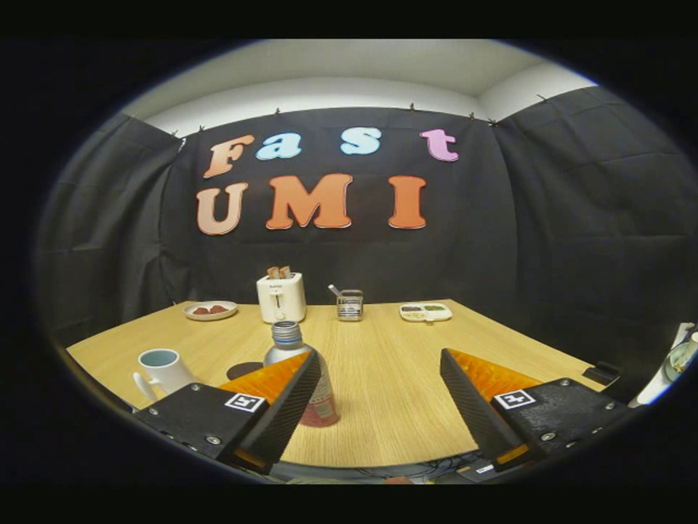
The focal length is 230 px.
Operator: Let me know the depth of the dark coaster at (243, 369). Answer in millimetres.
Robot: Approximately 387 mm.
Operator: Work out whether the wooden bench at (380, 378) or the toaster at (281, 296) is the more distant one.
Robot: The toaster.
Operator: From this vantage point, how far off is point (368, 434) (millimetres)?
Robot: Approximately 212 mm.
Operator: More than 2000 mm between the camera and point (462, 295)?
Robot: No.
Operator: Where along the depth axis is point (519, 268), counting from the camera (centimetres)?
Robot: Approximately 84.5 cm.
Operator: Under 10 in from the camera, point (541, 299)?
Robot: No.
